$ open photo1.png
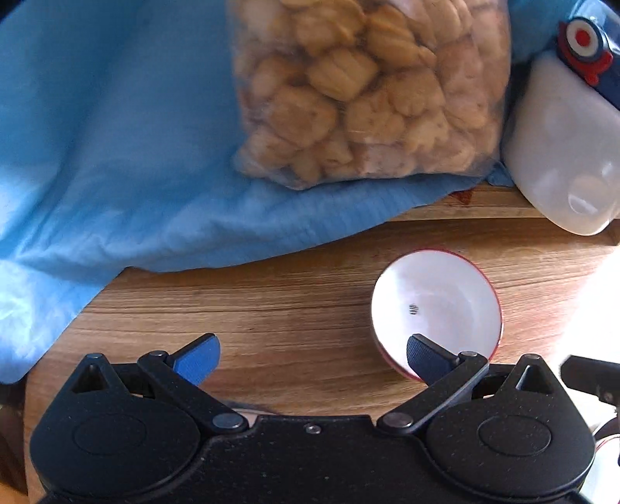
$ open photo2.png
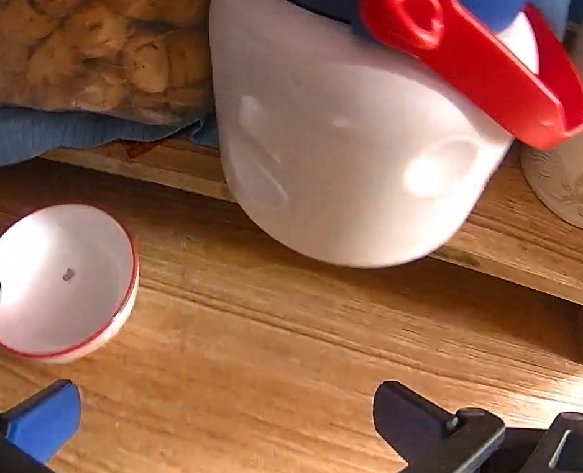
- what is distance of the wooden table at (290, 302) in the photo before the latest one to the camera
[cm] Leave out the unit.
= 21
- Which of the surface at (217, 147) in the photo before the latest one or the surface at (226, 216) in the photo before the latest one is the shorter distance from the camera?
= surface at (226, 216) in the photo before the latest one
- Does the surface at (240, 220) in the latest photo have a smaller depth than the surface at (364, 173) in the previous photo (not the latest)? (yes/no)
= no
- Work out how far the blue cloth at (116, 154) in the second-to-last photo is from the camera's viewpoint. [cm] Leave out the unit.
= 18
